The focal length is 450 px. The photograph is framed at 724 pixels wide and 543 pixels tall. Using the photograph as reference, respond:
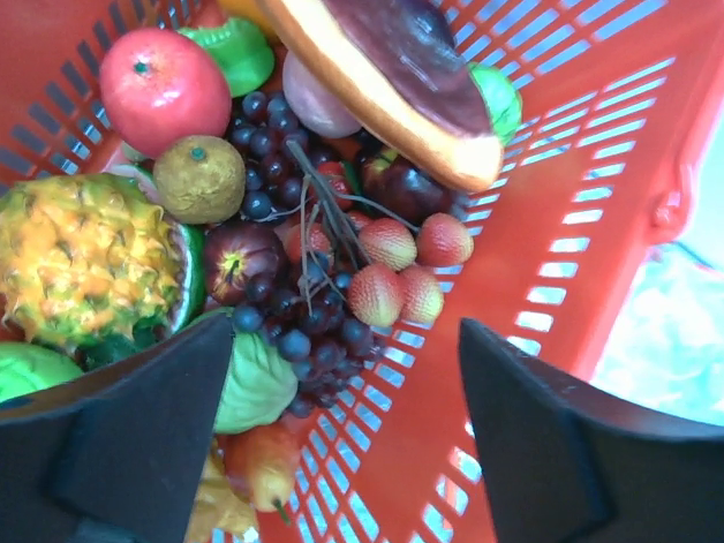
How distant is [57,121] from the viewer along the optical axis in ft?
0.881

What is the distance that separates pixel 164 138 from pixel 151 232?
0.057 m

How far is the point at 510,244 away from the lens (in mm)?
290

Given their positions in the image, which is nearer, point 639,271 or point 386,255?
point 639,271

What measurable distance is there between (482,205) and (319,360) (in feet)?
0.560

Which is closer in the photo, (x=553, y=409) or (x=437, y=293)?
(x=553, y=409)

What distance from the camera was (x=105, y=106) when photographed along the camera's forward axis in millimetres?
267

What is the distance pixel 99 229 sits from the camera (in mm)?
245

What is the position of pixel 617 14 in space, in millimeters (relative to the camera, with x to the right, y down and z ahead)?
(159, -160, 278)

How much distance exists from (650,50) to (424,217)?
0.556 feet

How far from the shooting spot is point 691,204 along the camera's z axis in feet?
0.692

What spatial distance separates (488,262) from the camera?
299 millimetres

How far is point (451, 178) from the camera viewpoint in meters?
0.281

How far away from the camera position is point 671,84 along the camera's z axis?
9.76 inches

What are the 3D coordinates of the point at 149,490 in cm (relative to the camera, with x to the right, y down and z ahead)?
(-4.5, 4.6, 9.4)

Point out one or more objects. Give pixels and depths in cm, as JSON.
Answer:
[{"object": "grapes", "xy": [284, 322], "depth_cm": 28.0}]

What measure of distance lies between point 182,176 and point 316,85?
0.347ft

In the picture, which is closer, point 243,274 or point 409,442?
point 409,442
